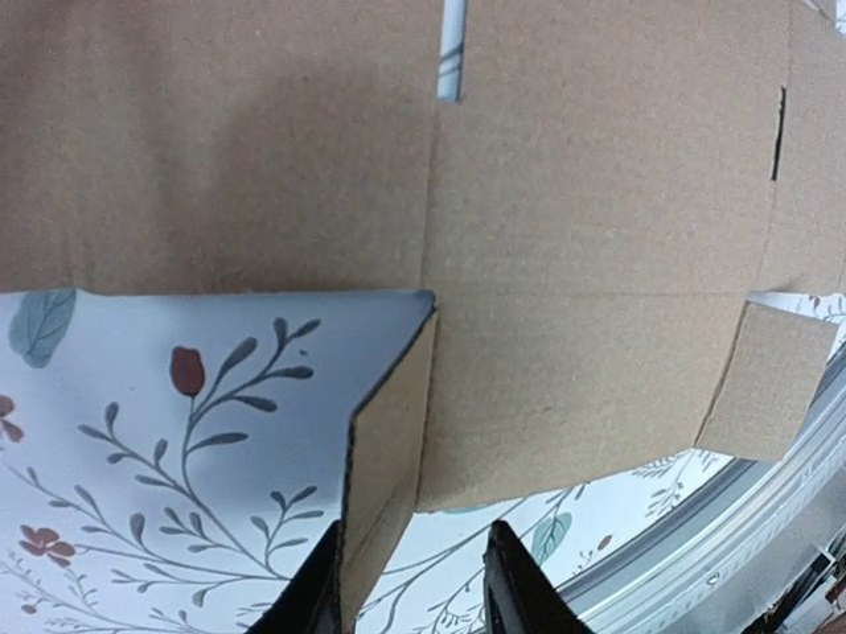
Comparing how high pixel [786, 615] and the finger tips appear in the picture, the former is lower.
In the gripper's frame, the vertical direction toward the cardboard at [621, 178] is up.
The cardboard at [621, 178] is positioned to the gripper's right.
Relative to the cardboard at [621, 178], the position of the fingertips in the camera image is lower.
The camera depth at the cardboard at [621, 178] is 0.09 m.
